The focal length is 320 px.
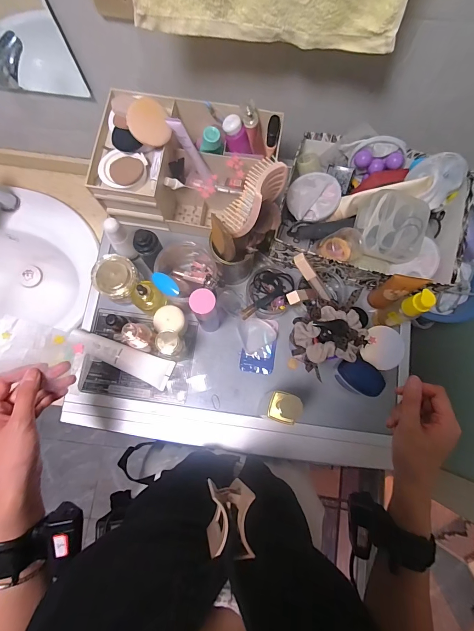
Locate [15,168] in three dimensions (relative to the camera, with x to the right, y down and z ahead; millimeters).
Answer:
(-616, -406, 901)

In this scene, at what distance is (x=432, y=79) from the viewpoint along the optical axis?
21.58 inches

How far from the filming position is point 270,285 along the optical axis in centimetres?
57.7

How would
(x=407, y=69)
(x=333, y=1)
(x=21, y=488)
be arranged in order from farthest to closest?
1. (x=407, y=69)
2. (x=333, y=1)
3. (x=21, y=488)

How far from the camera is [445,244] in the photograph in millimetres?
542

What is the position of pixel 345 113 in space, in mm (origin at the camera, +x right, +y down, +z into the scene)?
(206, -376, 604)

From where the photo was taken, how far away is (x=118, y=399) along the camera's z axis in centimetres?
55.0

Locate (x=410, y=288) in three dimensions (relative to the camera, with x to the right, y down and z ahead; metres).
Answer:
(0.259, -0.037, 0.472)

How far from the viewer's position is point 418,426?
34.9 centimetres

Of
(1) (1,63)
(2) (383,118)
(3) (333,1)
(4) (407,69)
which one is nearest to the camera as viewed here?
(3) (333,1)

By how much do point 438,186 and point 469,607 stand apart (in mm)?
1624

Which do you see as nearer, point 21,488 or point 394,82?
point 21,488

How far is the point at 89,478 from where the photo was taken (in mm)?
1392

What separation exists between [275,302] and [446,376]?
725 millimetres

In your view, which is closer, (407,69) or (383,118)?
(407,69)

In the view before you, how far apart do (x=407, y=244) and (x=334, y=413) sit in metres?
0.31

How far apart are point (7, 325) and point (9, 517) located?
0.20 m

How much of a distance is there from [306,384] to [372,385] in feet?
0.38

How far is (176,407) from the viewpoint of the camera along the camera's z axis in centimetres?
54.9

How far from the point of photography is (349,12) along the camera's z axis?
40.1 cm

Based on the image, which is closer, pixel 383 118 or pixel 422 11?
pixel 422 11

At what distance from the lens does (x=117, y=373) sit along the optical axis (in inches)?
21.93

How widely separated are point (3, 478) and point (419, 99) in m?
0.83
